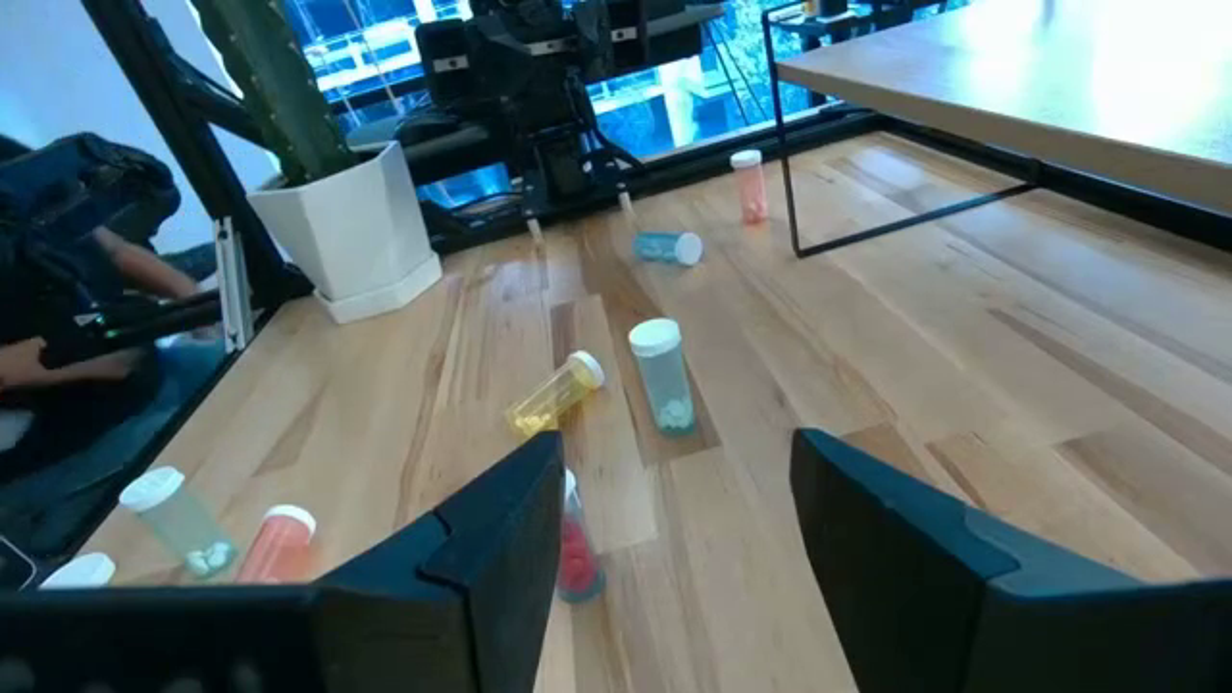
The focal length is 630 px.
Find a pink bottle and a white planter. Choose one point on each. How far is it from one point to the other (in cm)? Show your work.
Pink bottle: at (745, 160), depth ≈ 58.1 cm
White planter: at (343, 222), depth ≈ 55.5 cm
Offset in the image plane ≈ 36.9 cm
Depth offset = 58.1 − 55.5 = 2.6 cm
Straight-line distance = √(offset in the image plane² + depth offset²) = √(36.9² + 2.6²) = 37.0 cm
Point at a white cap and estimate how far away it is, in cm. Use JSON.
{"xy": [160, 482], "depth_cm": 31.9}
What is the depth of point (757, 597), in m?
0.246
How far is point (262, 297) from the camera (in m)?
0.698
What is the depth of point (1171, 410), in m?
0.273
